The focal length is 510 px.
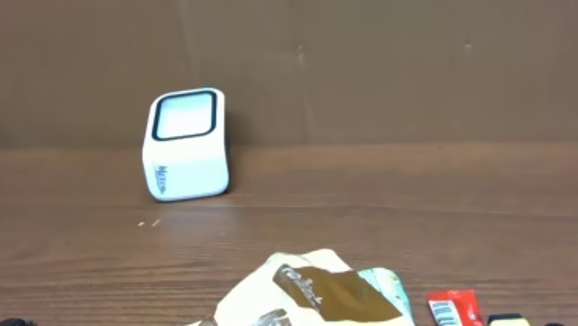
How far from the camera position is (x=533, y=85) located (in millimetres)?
558

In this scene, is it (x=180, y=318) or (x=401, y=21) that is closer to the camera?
(x=180, y=318)

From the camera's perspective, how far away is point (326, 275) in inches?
13.38

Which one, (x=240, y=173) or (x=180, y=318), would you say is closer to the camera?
(x=180, y=318)

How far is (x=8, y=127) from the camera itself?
0.806 metres

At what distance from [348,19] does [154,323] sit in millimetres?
386

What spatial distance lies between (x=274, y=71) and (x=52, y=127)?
0.381 m

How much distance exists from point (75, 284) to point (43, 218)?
0.159 meters

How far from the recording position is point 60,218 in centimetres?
56.2

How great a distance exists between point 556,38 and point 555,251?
249 millimetres

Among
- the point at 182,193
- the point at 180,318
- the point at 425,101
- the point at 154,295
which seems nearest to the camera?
the point at 180,318

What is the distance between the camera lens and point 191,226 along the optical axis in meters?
0.509

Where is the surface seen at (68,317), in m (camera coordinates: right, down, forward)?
(-0.177, 0.123, 0.405)

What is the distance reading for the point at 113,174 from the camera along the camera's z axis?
2.143 feet

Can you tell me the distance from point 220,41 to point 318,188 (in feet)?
0.767

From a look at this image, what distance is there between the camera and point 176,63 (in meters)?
0.669

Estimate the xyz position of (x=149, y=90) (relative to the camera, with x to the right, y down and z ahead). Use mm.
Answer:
(-192, -101, 700)

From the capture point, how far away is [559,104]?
22.00 inches

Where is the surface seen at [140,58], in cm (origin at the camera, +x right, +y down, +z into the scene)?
(-20.0, -14.0, 68.1)

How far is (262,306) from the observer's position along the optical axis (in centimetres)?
30.8

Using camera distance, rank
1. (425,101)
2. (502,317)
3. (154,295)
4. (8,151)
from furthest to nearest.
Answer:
1. (8,151)
2. (425,101)
3. (154,295)
4. (502,317)

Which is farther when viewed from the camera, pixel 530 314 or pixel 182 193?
pixel 182 193

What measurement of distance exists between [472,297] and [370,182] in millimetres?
208
